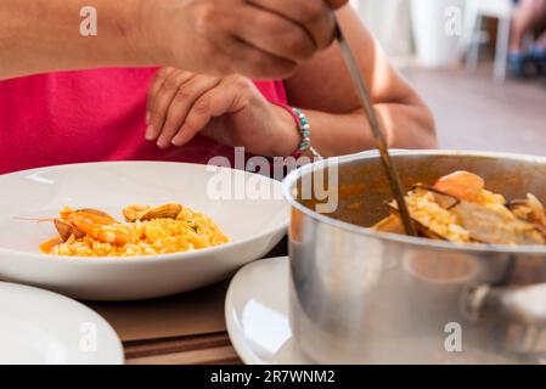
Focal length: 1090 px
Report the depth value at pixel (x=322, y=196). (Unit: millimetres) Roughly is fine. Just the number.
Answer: 720
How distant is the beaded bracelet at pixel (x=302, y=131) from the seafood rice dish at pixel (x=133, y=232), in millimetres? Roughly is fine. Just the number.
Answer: 391
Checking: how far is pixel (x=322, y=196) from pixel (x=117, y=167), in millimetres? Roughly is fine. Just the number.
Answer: 302
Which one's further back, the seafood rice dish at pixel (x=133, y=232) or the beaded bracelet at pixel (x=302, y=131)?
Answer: beaded bracelet
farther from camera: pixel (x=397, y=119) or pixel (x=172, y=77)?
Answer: pixel (x=397, y=119)
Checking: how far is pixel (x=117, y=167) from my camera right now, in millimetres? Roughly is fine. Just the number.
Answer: 968
